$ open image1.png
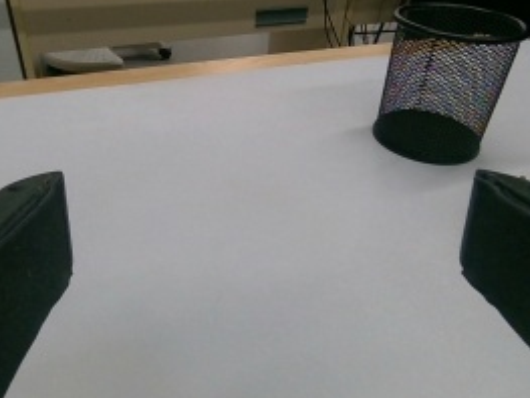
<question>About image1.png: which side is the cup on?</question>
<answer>right</answer>
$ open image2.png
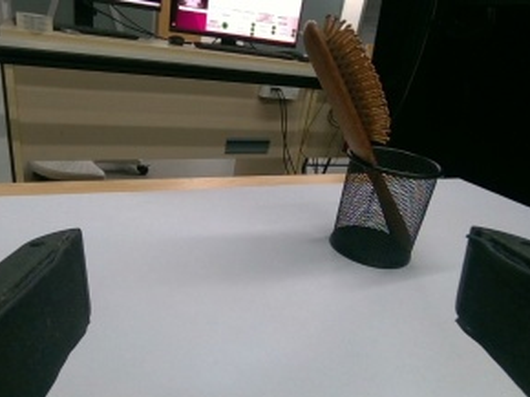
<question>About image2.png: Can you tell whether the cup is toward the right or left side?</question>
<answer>right</answer>
